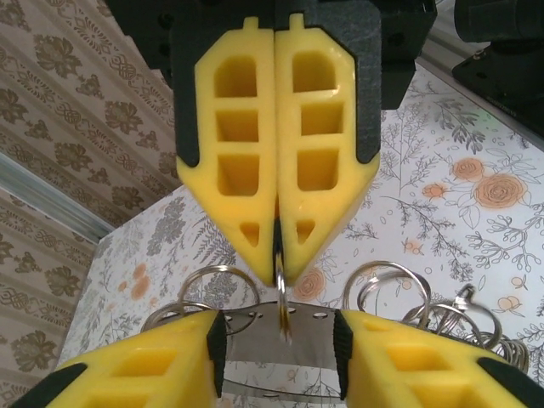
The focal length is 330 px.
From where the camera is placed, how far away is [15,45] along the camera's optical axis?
1.710 feet

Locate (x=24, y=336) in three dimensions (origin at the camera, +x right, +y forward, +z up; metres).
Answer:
(-0.417, 0.545, -0.219)

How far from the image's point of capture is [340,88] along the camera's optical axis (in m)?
0.08

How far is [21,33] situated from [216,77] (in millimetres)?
619

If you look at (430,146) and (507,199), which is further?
(430,146)

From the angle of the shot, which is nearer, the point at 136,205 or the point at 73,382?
the point at 73,382

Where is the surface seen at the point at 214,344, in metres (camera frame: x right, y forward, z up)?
(-0.015, 0.081, -0.034)

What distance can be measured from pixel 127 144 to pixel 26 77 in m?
0.19

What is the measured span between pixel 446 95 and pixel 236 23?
0.41m

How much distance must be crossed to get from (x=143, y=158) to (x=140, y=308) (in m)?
0.32

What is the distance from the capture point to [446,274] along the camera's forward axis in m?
0.28

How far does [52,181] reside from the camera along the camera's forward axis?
689mm

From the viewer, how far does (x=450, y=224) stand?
0.31 metres

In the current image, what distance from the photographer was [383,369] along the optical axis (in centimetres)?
6.1

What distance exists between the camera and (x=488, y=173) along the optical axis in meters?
0.32

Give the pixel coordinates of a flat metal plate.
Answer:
(256, 345)

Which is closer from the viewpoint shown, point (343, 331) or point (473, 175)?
point (343, 331)

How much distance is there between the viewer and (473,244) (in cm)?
28.5
